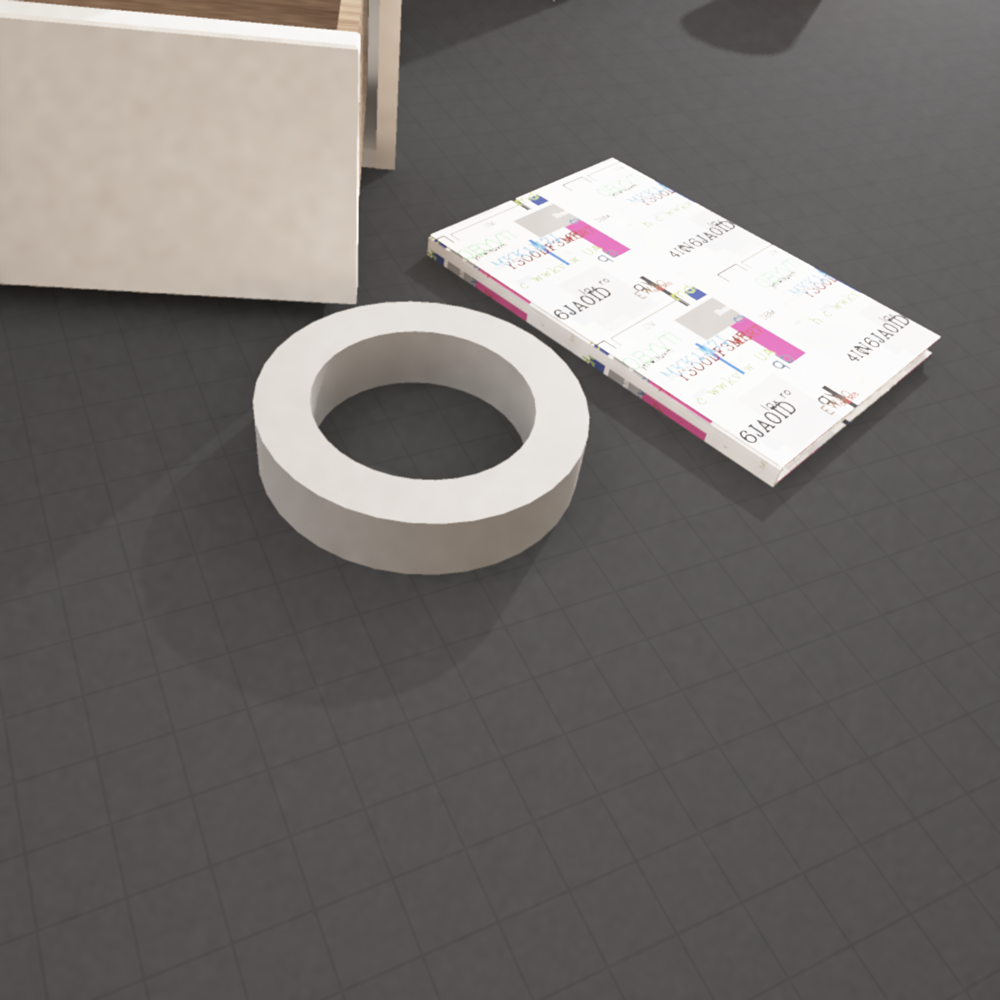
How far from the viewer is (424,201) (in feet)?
1.523

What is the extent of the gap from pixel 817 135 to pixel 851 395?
0.255m

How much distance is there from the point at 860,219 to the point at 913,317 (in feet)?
0.277

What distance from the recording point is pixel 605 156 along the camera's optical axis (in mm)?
517

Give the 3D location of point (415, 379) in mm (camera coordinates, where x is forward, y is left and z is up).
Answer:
(371, 32, 46)

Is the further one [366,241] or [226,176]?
[366,241]

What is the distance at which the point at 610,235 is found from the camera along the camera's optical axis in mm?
444

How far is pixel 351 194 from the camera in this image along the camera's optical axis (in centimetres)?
34.9

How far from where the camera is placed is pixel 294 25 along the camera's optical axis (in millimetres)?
501

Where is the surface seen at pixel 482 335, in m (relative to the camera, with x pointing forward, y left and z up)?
(0.357, 0.006, 0.060)

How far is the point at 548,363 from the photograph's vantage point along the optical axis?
35.0cm

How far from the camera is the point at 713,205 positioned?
1.620 feet

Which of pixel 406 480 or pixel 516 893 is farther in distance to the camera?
pixel 406 480

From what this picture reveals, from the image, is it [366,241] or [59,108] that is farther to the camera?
[366,241]

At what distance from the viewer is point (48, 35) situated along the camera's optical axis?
0.304 m

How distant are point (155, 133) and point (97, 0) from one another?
0.718 ft

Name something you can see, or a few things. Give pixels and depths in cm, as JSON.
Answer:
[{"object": "book", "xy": [688, 312], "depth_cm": 40.8}]

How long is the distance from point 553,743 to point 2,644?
0.157 m
